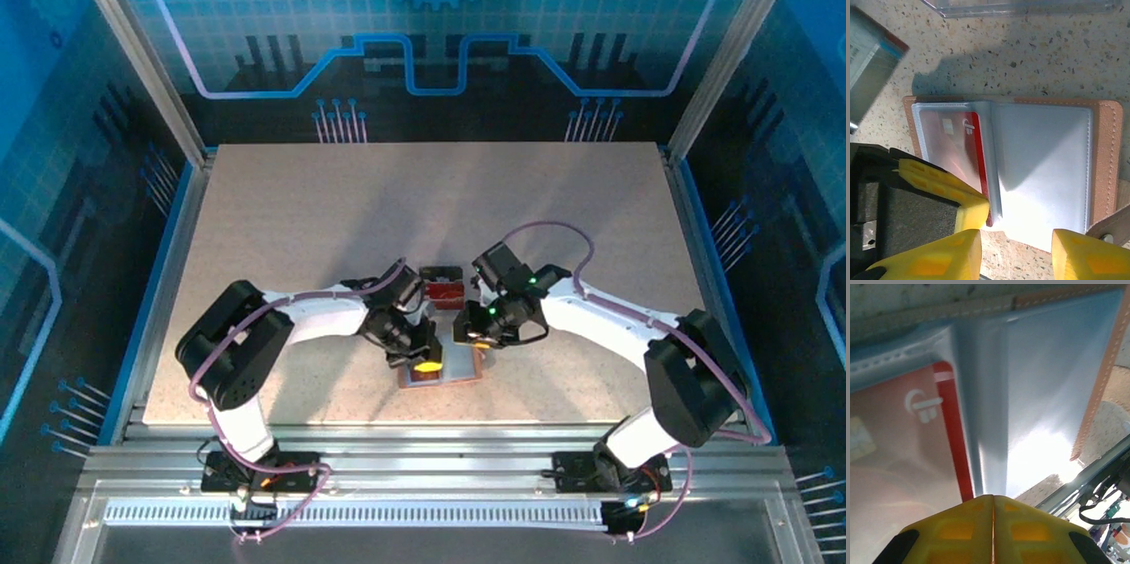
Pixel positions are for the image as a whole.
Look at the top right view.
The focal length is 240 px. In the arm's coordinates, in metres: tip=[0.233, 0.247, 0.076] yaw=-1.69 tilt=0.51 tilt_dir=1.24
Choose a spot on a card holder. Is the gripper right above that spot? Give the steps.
Card holder: at (1042, 155)
Where the gripper would land: (1061, 182)
Gap right in the image: about -0.012 m
Gap up in the image: about 0.015 m
Image right, in the arm's axes = (cos(yaw), sin(yaw)) = (cos(-1.69), sin(-1.69)) = (-0.119, -0.993)
Image up, in the arm's axes = (-sin(yaw), cos(yaw)) = (0.993, -0.119)
Move = gap right * image right + gap up * image up = -0.012 * (-0.119, -0.993) + 0.015 * (0.993, -0.119) = (0.016, 0.010) m
New position = tip + move = (0.233, 0.247) + (0.016, 0.010) = (0.249, 0.257) m
Length of the move = sqrt(0.016^2 + 0.010^2) = 0.019 m
Lined up (within 0.02 m)? 0.019 < 0.02, so yes
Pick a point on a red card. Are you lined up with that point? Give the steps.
Red card: at (975, 142)
Where the gripper would land: (1061, 182)
Gap right in the image: about -0.057 m
Gap up in the image: about 0.016 m
Image right, in the arm's axes = (cos(yaw), sin(yaw)) = (cos(-1.69), sin(-1.69)) = (-0.119, -0.993)
Image up, in the arm's axes = (-sin(yaw), cos(yaw)) = (0.993, -0.119)
Move = gap right * image right + gap up * image up = -0.057 * (-0.119, -0.993) + 0.016 * (0.993, -0.119) = (0.023, 0.055) m
New position = tip + move = (0.233, 0.247) + (0.023, 0.055) = (0.256, 0.302) m
Length of the move = sqrt(0.023^2 + 0.055^2) = 0.060 m
Lined up (within 0.02 m)? 0.060 >= 0.02, so no
